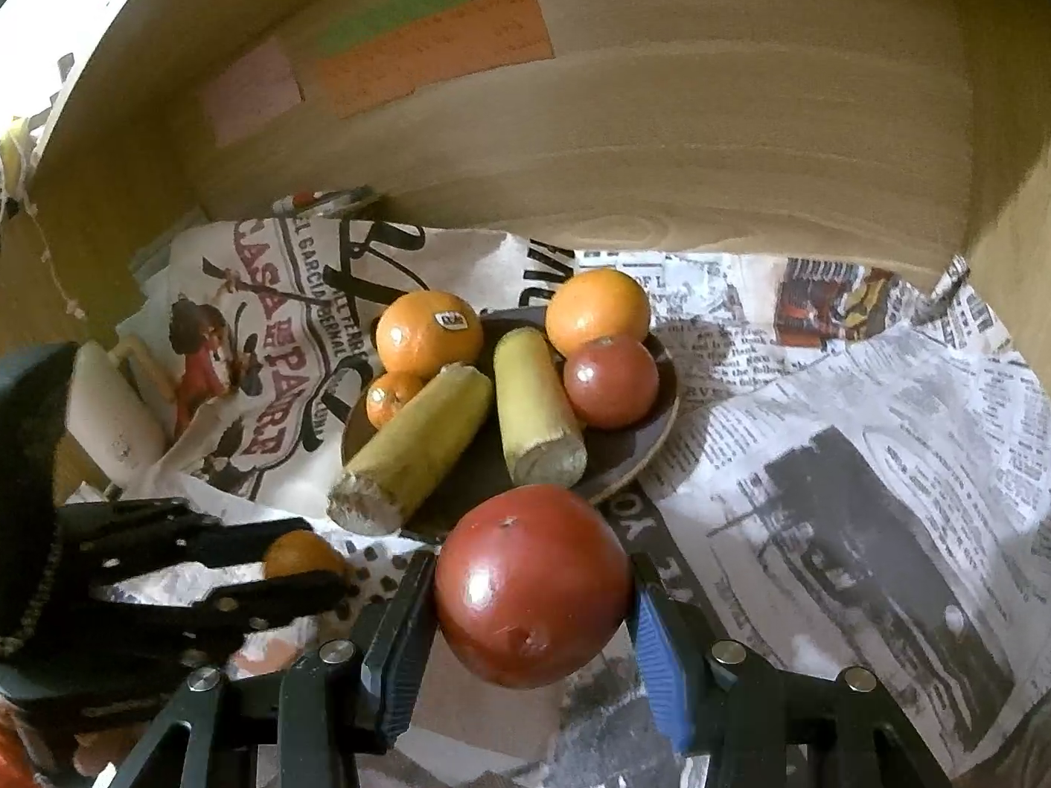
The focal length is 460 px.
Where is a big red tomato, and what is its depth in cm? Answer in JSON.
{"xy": [534, 576], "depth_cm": 9.0}
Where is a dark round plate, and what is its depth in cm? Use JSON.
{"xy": [617, 455], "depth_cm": 21.5}
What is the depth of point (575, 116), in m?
0.268
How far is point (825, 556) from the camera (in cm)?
16.4
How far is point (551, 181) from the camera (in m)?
0.314
